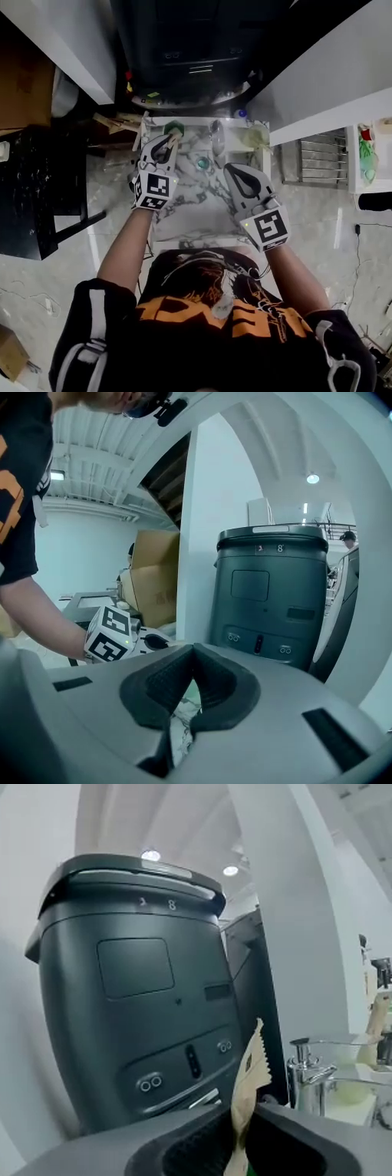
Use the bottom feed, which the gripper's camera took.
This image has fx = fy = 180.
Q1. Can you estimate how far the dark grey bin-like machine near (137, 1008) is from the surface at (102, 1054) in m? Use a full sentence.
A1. A string stretched from the surface at (102, 1054) to the dark grey bin-like machine near (137, 1008) would measure 0.122 meters.

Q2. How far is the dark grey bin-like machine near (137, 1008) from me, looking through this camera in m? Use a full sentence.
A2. Measured from the camera, the dark grey bin-like machine near (137, 1008) is 0.404 meters away.

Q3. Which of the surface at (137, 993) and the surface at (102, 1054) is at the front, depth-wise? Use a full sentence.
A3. Out of the surface at (137, 993) and the surface at (102, 1054), closest to the camera is the surface at (102, 1054).

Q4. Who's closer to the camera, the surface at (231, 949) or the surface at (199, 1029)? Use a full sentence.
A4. Of the two, the surface at (231, 949) and the surface at (199, 1029), the one nearest the camera is the surface at (199, 1029).

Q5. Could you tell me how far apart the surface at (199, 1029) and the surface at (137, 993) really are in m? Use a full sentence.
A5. A string stretched from the surface at (199, 1029) to the surface at (137, 993) would measure 0.183 meters.

